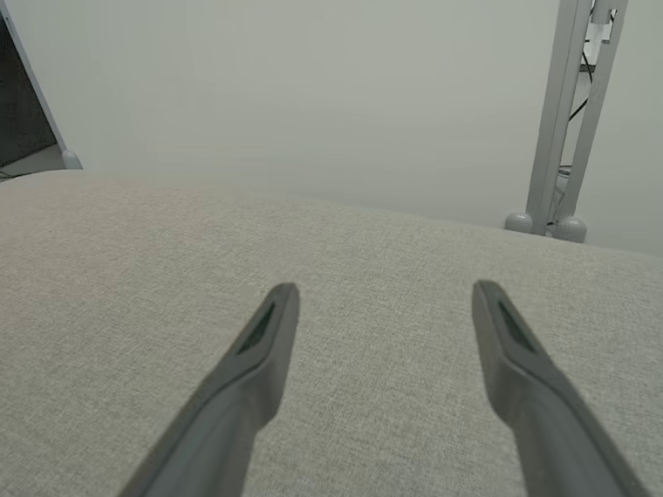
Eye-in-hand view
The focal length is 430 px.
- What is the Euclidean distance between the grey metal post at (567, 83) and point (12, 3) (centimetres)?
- Approximately 98.4 centimeters.
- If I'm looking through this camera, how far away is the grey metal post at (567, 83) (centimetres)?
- Approximately 50.1 centimeters.
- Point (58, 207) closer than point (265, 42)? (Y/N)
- Y.
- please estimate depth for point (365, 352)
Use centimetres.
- Approximately 22.9 centimeters.
